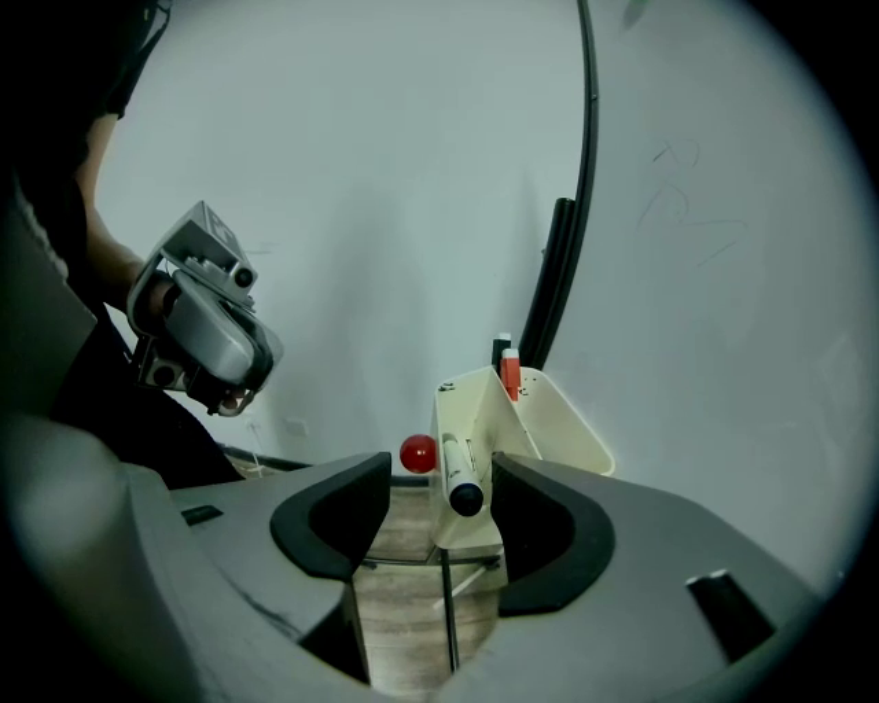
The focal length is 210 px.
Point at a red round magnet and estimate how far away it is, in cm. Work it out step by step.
Location: (419, 452)
Endpoints: (418, 434), (418, 473)
Apparent size = 473 - 434 = 39 px
True size ~ 2.8 cm
Depth = focal length * true size / apparent size = 210 * 2.8 / 39 = 15.1 cm
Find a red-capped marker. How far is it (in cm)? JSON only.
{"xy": [511, 375], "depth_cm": 15.8}
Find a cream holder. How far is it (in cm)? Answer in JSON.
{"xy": [551, 426], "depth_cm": 16.0}
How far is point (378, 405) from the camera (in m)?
0.730
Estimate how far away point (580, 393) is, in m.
0.138
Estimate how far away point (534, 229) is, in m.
0.522
